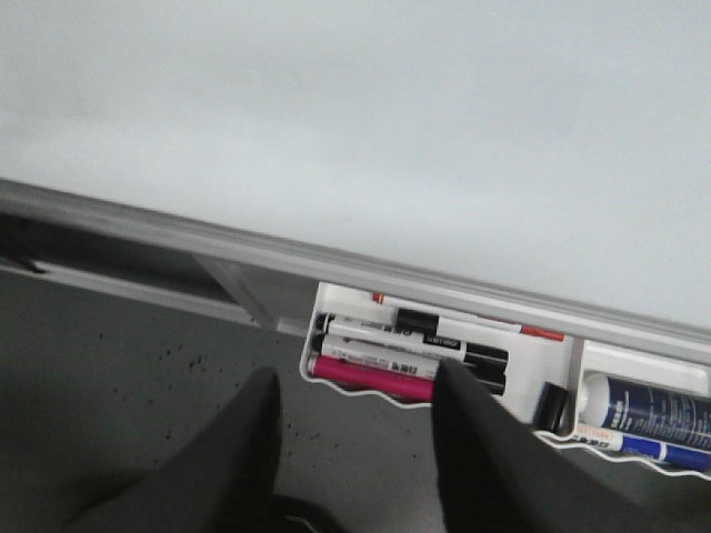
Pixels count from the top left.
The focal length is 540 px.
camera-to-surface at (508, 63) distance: 20.3cm
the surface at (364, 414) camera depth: 106.7cm
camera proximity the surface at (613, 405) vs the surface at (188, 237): the surface at (188, 237)
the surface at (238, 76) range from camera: 22.9cm
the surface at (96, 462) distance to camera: 105.4cm
